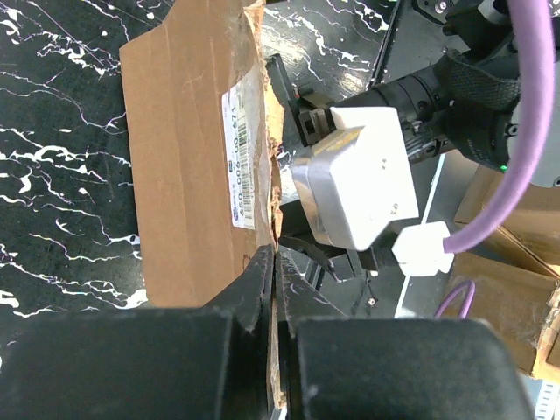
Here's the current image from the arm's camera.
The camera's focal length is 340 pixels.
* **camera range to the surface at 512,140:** 15cm
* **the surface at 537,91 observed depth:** 9cm
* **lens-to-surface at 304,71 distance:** 40cm
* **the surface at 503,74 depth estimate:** 16cm
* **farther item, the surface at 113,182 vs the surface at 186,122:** the surface at 113,182
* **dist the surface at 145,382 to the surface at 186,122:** 21cm
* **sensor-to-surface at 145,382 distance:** 3cm
